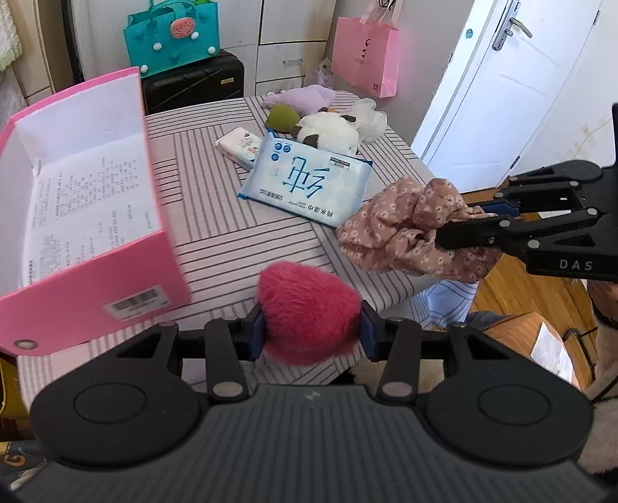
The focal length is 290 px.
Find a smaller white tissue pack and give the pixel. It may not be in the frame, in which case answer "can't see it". (x=238, y=146)
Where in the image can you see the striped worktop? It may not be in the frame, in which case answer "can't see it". (x=232, y=232)
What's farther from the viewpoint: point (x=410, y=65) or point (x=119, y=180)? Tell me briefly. Of the two, point (x=410, y=65) and point (x=119, y=180), the farther is point (x=410, y=65).
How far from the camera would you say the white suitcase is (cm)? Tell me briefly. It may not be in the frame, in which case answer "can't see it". can't see it
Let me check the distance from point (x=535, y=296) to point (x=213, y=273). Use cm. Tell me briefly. Measured point to point, point (x=535, y=296) and point (x=213, y=273) are 156.7 cm apart.
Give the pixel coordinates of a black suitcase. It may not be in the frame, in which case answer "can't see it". (x=193, y=83)
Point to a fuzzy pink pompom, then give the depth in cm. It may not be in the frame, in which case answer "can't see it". (x=309, y=309), 12.9 cm
